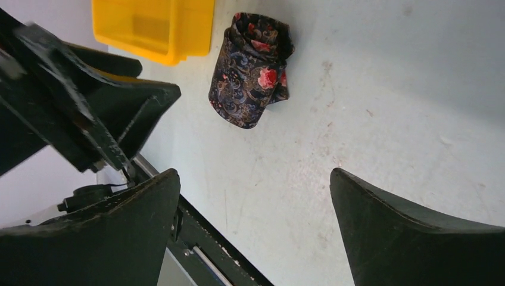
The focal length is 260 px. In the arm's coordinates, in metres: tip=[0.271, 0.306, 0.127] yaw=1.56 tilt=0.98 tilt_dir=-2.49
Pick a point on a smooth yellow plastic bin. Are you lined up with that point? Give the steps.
Smooth yellow plastic bin: pixel (160, 29)
Going straight down, the gripper lands at: (341, 146)
Error right in the picture ≈ -0.293 m
Error up in the picture ≈ 0.152 m
Picture right, in the arm's axes = (cos(yaw), sin(yaw)) = (cos(1.56), sin(1.56)) = (0.011, 1.000)
Picture up, in the arm's axes = (-sin(yaw), cos(yaw)) = (-1.000, 0.011)
Move = error right · picture right + error up · picture up = -0.293 · (0.011, 1.000) + 0.152 · (-1.000, 0.011) = (-0.155, -0.291) m
Target = tip + move = (0.271, 0.306) + (-0.155, -0.291) = (0.116, 0.015) m
Distance to move = √((-0.155)² + (-0.291)²) = 0.330 m
Lined up (within 0.02 m)? 0.330 ≥ 0.02, so no
